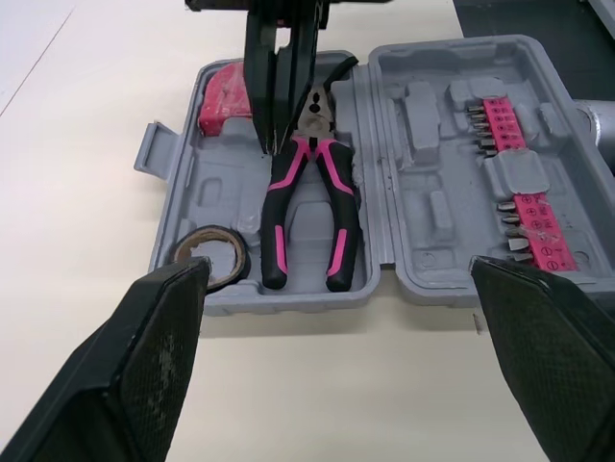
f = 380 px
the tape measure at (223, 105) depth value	10.2in
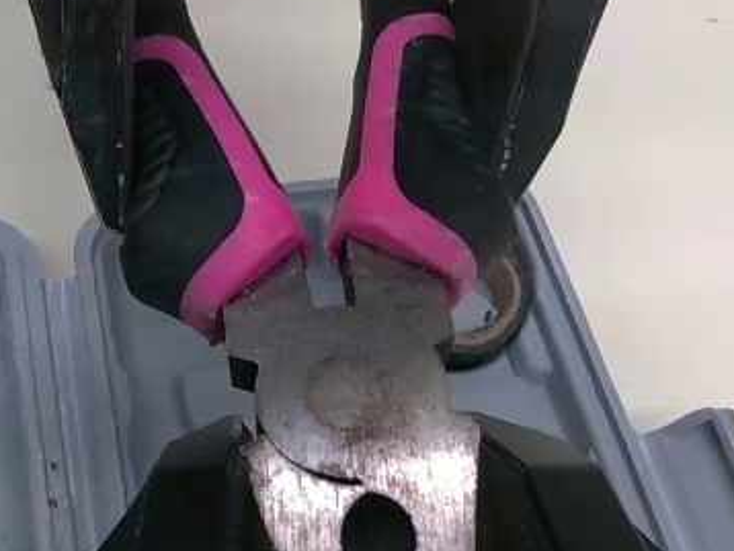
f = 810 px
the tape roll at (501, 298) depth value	8.5in
